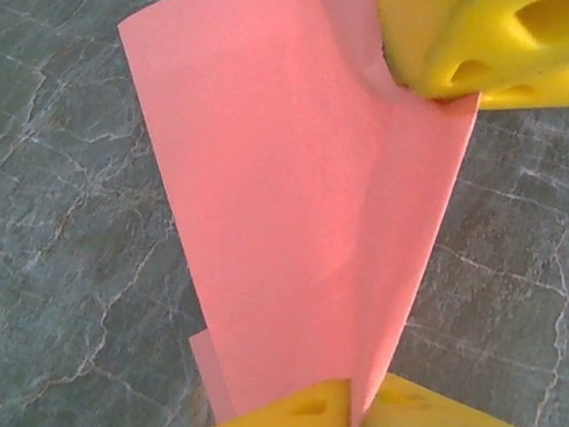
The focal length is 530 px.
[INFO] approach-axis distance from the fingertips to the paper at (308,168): 5.2 centimeters
